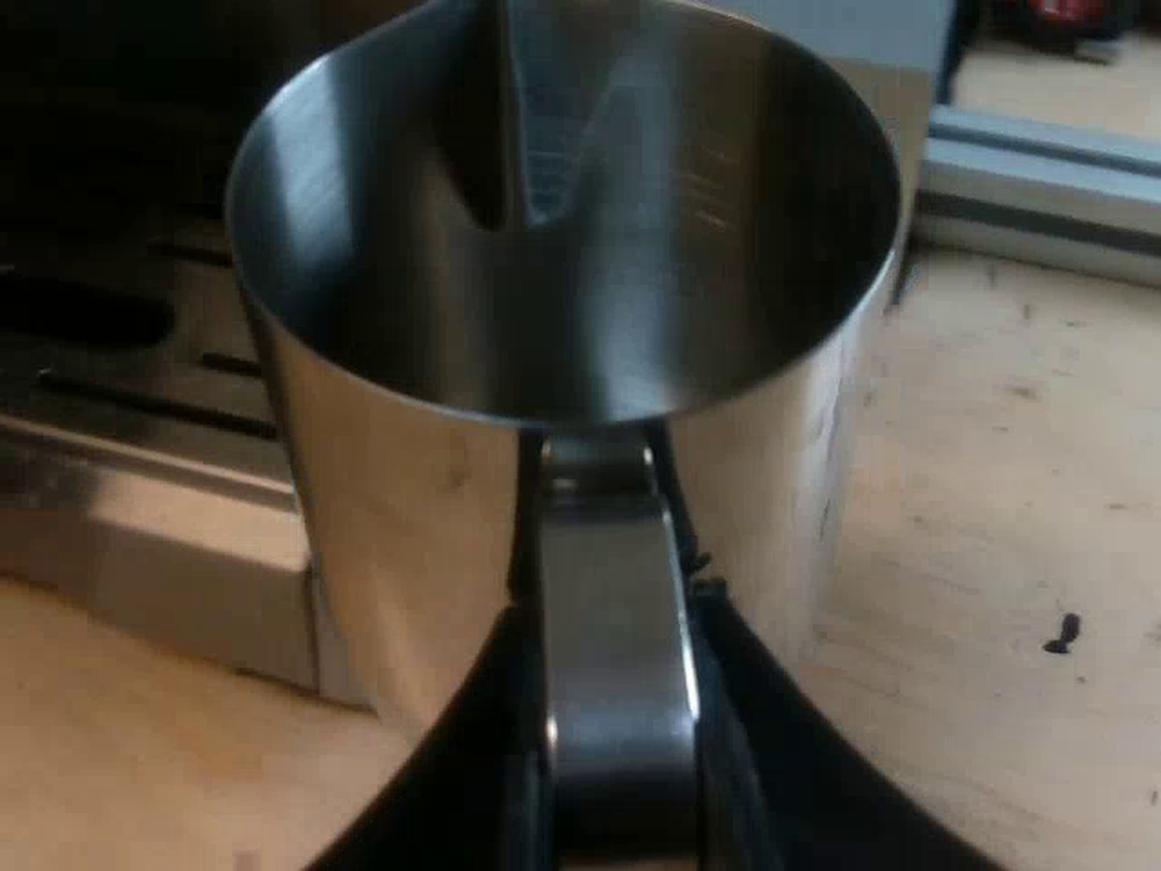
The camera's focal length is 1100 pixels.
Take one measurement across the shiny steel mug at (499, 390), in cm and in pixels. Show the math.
True size ≈ 7.4 cm
Edge pixels: (273, 390), (853, 390)
Apparent size = 853 - 273 = 580 px
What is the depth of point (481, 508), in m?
0.13
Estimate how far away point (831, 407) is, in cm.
14.1
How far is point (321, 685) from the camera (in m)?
0.25
